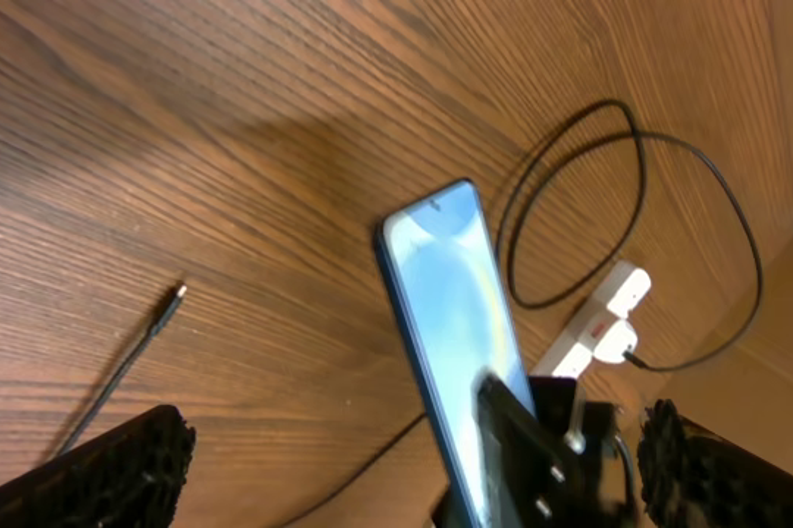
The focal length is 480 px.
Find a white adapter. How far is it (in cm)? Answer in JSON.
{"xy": [599, 336], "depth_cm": 49.5}
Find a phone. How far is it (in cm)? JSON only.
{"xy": [432, 236], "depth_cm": 19.1}
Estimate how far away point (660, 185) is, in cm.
50.0
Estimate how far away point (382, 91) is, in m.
0.29
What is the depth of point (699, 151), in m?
0.49
